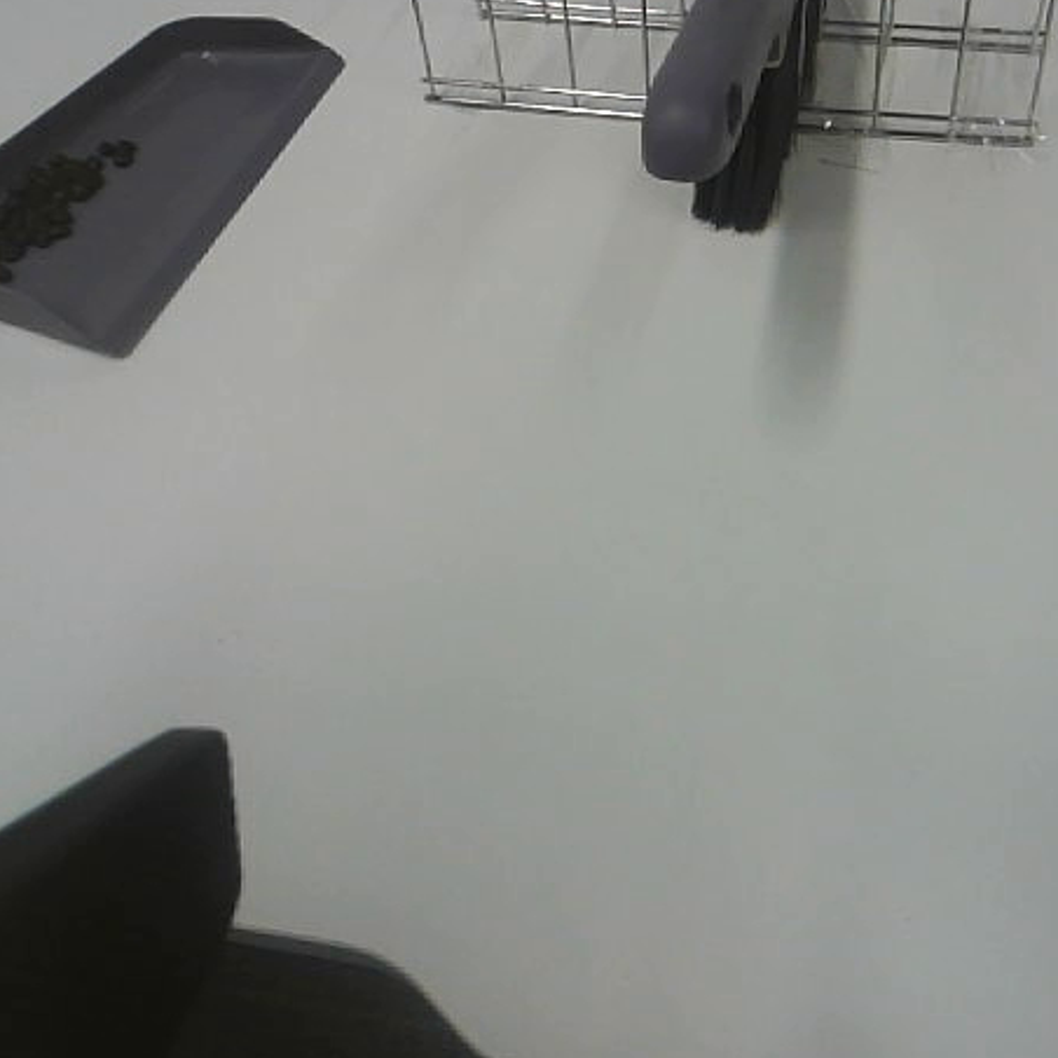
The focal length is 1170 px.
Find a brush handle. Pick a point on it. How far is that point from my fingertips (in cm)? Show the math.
Where the fingertips would meet: at (706, 809), depth ~ 12.0 cm
Brush handle: at (733, 29), depth ~ 37.2 cm
Ahead = object depth - fingertip depth = 37.2 - 12.0 = 25.2 cm
Right of the fingertips ~ 0.9 cm
Down from the fingertips ~ -18.2 cm
Straight-line distance = sqrt(ahead**2 + right**2 + down**2) = sqrt(25.2**2 + 0.9**2 + (-18.2)**2) = 31.1 cm
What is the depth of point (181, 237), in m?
0.523
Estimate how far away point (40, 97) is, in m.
0.589
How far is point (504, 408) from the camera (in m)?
0.461
